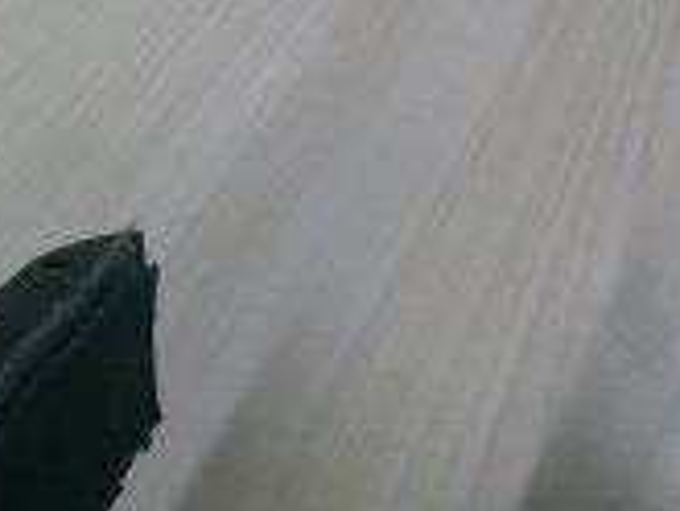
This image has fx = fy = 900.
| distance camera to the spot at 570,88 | 15.1 cm |
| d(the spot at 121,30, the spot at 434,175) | 5.8 cm |
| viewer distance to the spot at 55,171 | 13.9 cm |
